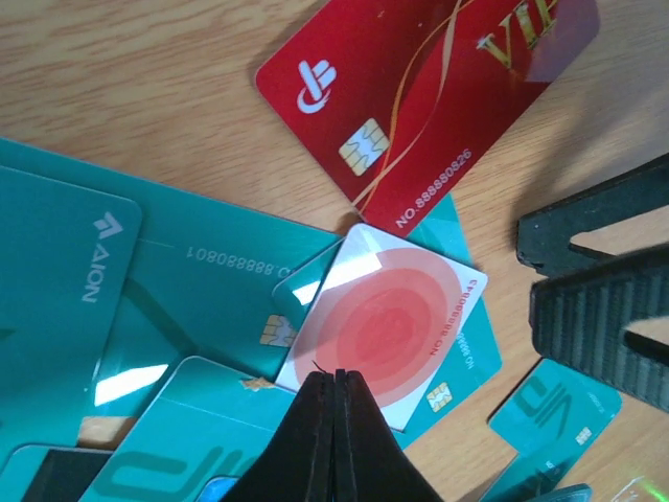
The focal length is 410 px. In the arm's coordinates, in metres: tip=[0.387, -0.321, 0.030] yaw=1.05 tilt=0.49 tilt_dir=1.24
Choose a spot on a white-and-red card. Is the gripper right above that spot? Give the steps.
White-and-red card: at (392, 324)
Spot straight below the gripper: (309, 359)
Error right in the picture ≈ 0.025 m
Error up in the picture ≈ 0.005 m
Picture right, in the arm's axes = (cos(yaw), sin(yaw)) = (cos(1.05), sin(1.05)) = (0.498, 0.867)
Picture up, in the arm's axes = (-sin(yaw), cos(yaw)) = (-0.867, 0.498)
Move = error right × picture right + error up × picture up = 0.025 × (0.498, 0.867) + 0.005 × (-0.867, 0.498) = (0.008, 0.024) m
Goal = tip + move = (0.387, -0.321) + (0.008, 0.024) = (0.395, -0.297) m
Distance to move = √(0.008² + 0.024²) = 0.025 m
Lined up (within 0.02 m)? 0.025 ≥ 0.02, so no
